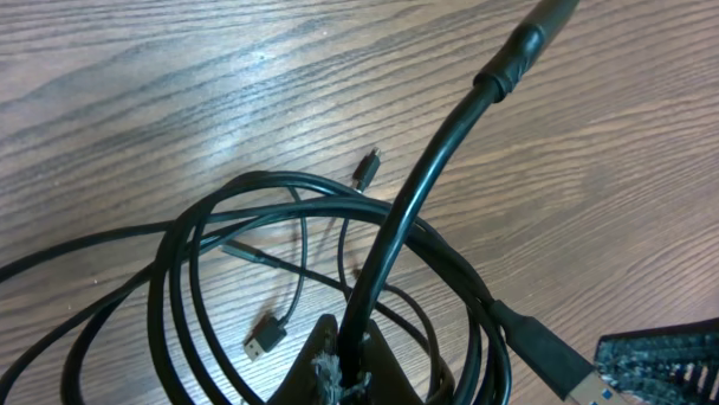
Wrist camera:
How far is the small USB plug at <264, 339> away from the point at <164, 17>? Answer in a sentence.
A string stretched from the small USB plug at <264, 339> to the point at <164, 17> would measure 0.208 metres.

Given 0.3 metres, is the point at <164, 17> nearer the camera than that?
Yes.

Camera distance of the small USB plug at <264, 339>? Answer in a sentence.
The small USB plug at <264, 339> appears at a camera distance of 0.260 metres.

Estimate the camera's range to the point at <131, 239>. Answer in a sentence.
The estimated depth of the point at <131, 239> from the camera is 0.222 metres.

checking depth order, the point at <221, 8> or the point at <316, 285> nearer the camera? Answer in a sentence.
The nearer to the camera, of the point at <221, 8> and the point at <316, 285>, is the point at <221, 8>.

how far away is the point at <67, 18> from the camera in this shot
Answer in a sentence.
From where the picture was taken, the point at <67, 18> is about 0.196 metres away.

